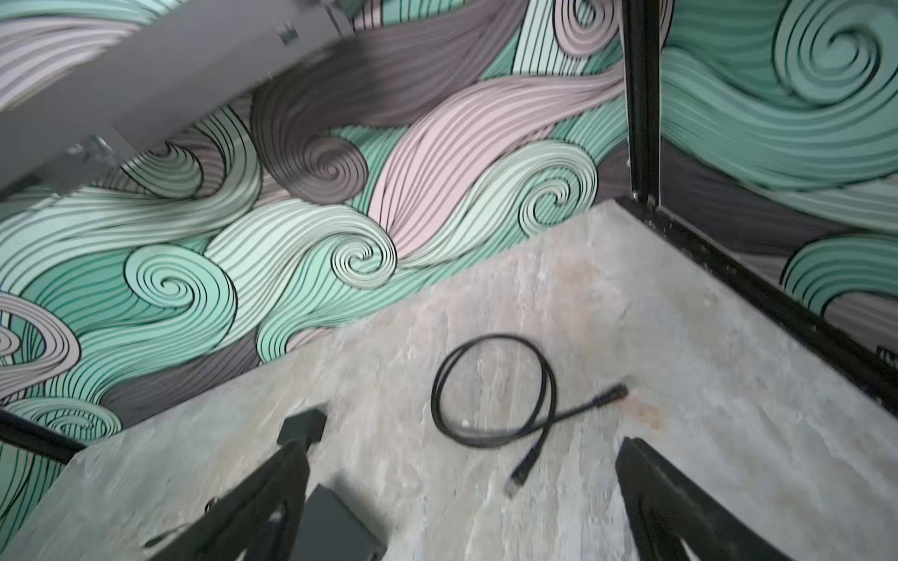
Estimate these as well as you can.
1. The dark slab at pixel [336, 528] is how far from the camera in m?
0.300 m
2. To get my fingers lined up with the dark slab at pixel [336, 528], which way and how far do I move sideways in m?
left by 0.118 m
3. wrist camera: gripper needs up or down to point at the dark slab at pixel [336, 528]?
down
